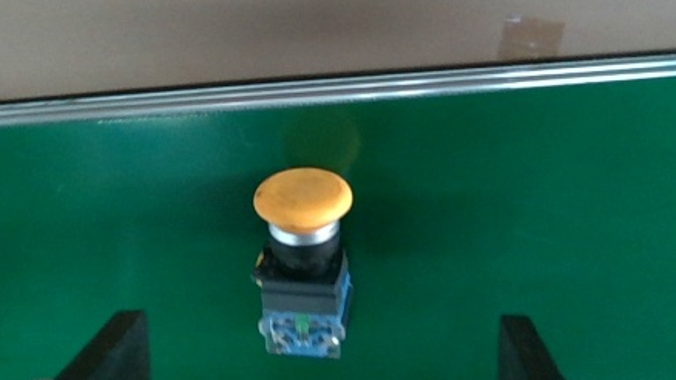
Prompt: Jaw opening for the yellow-capped button at pixel (300,200)? Report lengths in metres. Leave out the unit.
Response: 0.036

